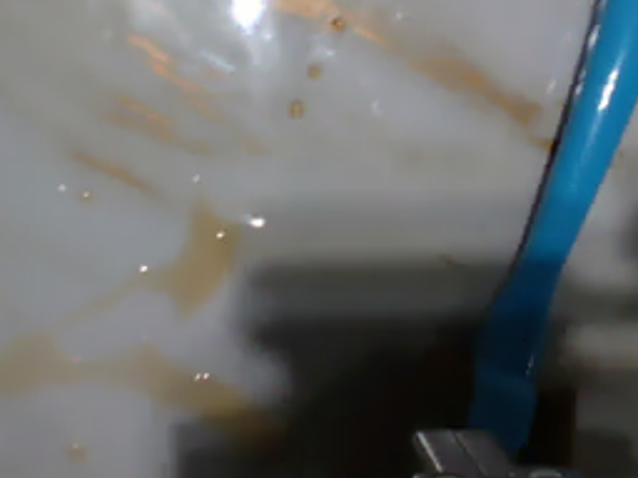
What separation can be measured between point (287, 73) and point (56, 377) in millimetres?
116

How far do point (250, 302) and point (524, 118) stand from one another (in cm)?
9.9

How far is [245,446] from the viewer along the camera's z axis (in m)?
0.348

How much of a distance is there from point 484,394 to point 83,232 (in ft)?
0.427

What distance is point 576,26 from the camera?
338mm

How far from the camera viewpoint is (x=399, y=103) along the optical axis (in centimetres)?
33.8

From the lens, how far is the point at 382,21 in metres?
0.335

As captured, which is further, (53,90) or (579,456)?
(579,456)

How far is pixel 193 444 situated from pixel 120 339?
0.129 ft

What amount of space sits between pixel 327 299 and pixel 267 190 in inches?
1.50

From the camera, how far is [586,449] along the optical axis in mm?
354

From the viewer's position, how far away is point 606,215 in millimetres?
345

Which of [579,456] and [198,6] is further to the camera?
[579,456]

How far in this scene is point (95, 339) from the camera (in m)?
0.341

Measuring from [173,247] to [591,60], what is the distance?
0.136 m

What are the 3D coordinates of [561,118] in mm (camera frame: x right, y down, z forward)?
(73, -36, 341)

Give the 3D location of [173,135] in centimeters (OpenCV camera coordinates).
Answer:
(-4.4, -3.1, 33.5)

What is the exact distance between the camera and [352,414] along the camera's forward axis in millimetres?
349

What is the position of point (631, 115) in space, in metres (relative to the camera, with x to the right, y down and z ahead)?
(0.093, -0.037, 0.342)

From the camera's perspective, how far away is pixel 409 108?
1.109 ft
